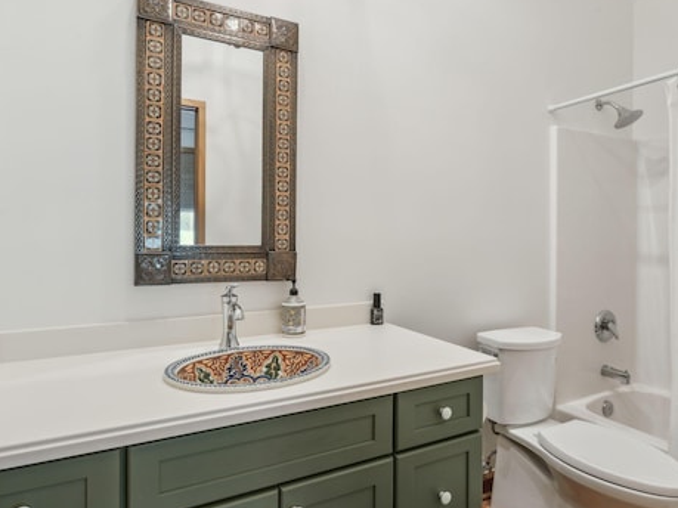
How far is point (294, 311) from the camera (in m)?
1.546
